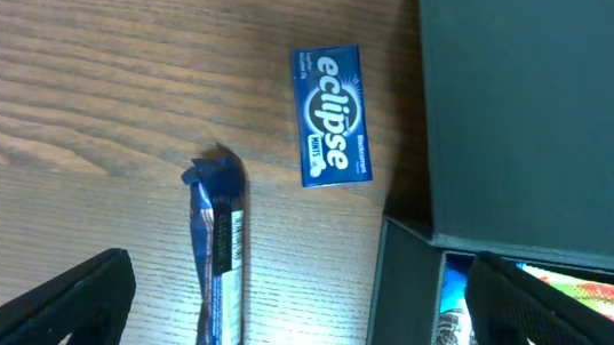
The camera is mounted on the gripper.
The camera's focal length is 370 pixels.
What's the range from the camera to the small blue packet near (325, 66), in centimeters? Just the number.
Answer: 20.4
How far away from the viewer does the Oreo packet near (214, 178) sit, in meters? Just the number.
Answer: 0.201
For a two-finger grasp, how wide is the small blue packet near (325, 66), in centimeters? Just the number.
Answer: 3.6
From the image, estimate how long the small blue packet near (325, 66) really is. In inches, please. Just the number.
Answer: 2.9
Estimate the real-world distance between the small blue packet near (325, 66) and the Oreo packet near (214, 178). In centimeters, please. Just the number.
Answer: 8.6
